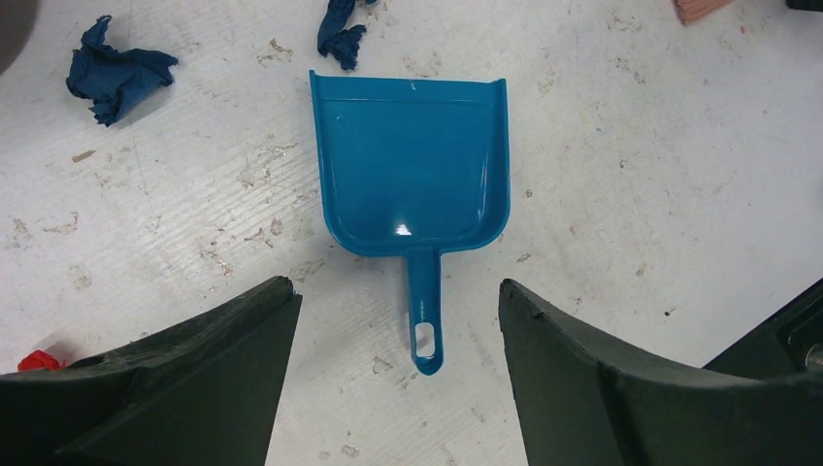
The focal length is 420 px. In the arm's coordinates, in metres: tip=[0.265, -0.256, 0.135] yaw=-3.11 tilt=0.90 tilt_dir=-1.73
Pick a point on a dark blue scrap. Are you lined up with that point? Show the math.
Dark blue scrap: pixel (115, 77)
Going straight down, the gripper lands at: (359, 262)
Gap right in the picture ≈ -0.132 m
Gap up in the picture ≈ 0.101 m
Picture right, in the arm's axes = (cos(yaw), sin(yaw)) = (cos(-3.11), sin(-3.11)) = (-1.000, -0.032)
Picture up, in the arm's axes = (-sin(yaw), cos(yaw)) = (0.032, -1.000)
Move = gap right × picture right + gap up × picture up = -0.132 × (-1.000, -0.032) + 0.101 × (0.032, -1.000) = (0.135, -0.097) m
Goal = tip + move = (0.265, -0.256) + (0.135, -0.097) = (0.400, -0.353) m
Distance to move = √(0.135² + (-0.097)²) = 0.166 m
Lined up (within 0.02 m)? 0.166 ≥ 0.02, so no
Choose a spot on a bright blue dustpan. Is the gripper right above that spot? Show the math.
Bright blue dustpan: pixel (412, 133)
Going straight down, the gripper lands at: (359, 262)
Gap right in the picture ≈ 0.034 m
Gap up in the picture ≈ 0.083 m
Picture right, in the arm's axes = (cos(yaw), sin(yaw)) = (cos(-3.11), sin(-3.11)) = (-1.000, -0.032)
Picture up, in the arm's axes = (-sin(yaw), cos(yaw)) = (0.032, -1.000)
Move = gap right × picture right + gap up × picture up = 0.034 × (-1.000, -0.032) + 0.083 × (0.032, -1.000) = (-0.031, -0.084) m
Goal = tip + move = (0.265, -0.256) + (-0.031, -0.084) = (0.234, -0.340) m
Distance to move = √((-0.031)² + (-0.084)²) = 0.090 m
Lined up (within 0.02 m)? 0.090 ≥ 0.02, so no
